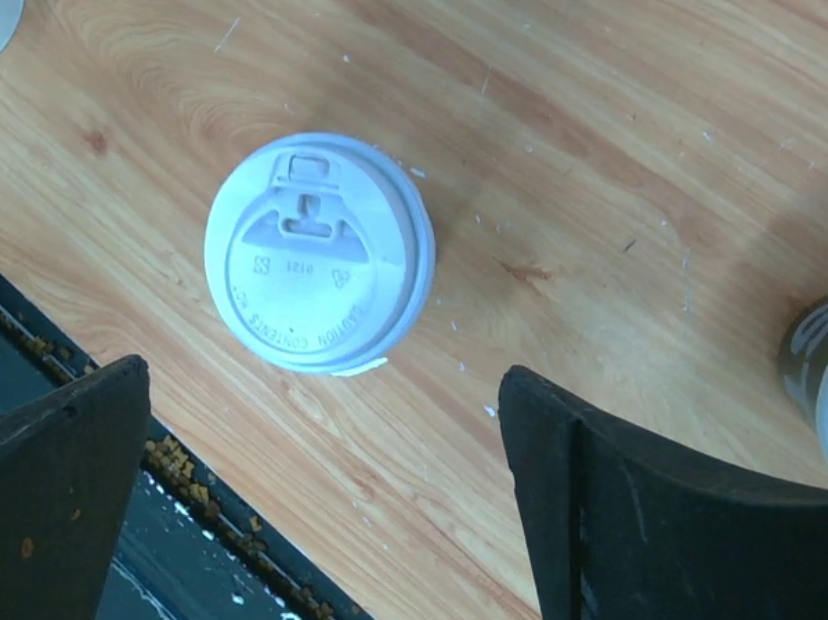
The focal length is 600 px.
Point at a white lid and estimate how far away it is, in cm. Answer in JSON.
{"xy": [317, 227], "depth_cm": 21.0}
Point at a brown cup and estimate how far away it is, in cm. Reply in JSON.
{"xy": [802, 343], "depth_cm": 22.1}
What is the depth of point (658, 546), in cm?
7.1
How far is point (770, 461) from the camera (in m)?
0.263
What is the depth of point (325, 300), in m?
0.211
